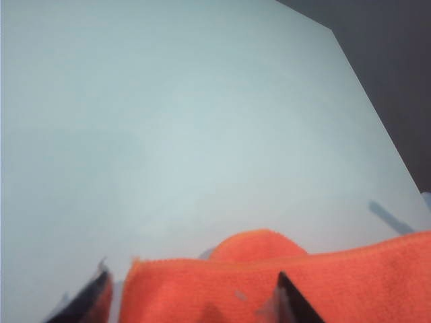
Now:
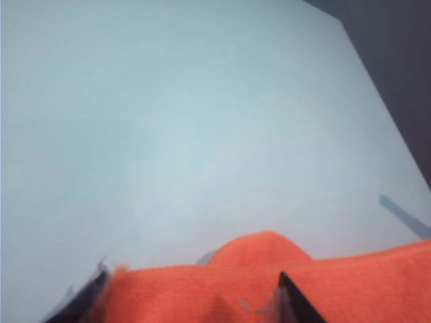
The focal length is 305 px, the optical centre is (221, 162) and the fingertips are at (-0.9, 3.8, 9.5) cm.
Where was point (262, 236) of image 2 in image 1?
[258, 233]
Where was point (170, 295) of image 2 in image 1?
[175, 288]
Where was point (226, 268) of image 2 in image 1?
[225, 263]
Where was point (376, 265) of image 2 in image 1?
[365, 258]
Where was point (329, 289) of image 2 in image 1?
[322, 281]
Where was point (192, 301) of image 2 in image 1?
[195, 293]
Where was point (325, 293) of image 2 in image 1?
[318, 284]
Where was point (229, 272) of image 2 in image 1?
[228, 266]
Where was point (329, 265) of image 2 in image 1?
[323, 259]
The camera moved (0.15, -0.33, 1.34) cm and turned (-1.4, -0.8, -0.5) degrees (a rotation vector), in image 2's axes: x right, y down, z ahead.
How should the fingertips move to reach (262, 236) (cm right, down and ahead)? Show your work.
Same point in image 1: (258, 233)
Lens distortion: small
Without the rotation = (258, 233) rotated by (1.4, 0.8, 0.5) degrees = (262, 226)
Parallax in y = 226 - 236 = -10 px
Pixels from centre = 226 - 162 = 64 px
Depth = (focal length · move down - pixels from centre · move ahead) / parallax = (305 · (-0.33) - 64 · 1.34) / (-10) = (-100.65 - 85.76) / (-10) = -186.41 / (-10) = 18.6 cm
Right of the camera = (x - centre x) · depth / focal length = (262 - 221) · 18.6 / 305 = 2.5 cm
Down from the camera = (y - centre y) · depth / focal length = (236 - 162) · 18.6 / 305 = 4.5 cm
From the fingertips = (right, down, depth) - fingertips = (2.5, 4.5, 18.6) - (-0.9, 3.8, 9.5) = (3.4, 0.7, 9.1) cm
Between the fingers? no
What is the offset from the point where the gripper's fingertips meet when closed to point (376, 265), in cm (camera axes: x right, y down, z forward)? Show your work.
Same point in image 1: (365, 258)
Lens distortion: small
Without the rotation = (365, 258) rotated by (1.4, 0.8, 0.5) degrees = (368, 252)
Parallax in y = 252 - 265 = -13 px
Pixels from centre = 252 - 162 = 90 px
Depth = (focal length · move down - pixels from centre · move ahead) / parallax = (305 · (-0.33) - 90 · 1.34) / (-13) = (-100.65 - 120.6) / (-13) = -221.25 / (-13) = 17.0 cm
Right of the camera = (x - centre x) · depth / focal length = (376 - 221) · 17.0 / 305 = 8.6 cm
Down from the camera = (y - centre y) · depth / focal length = (265 - 162) · 17.0 / 305 = 5.7 cm
From the fingertips = (right, down, depth) - fingertips = (8.6, 5.7, 17.0) - (-0.9, 3.8, 9.5) = (9.5, 1.9, 7.5) cm
Between the fingers? no
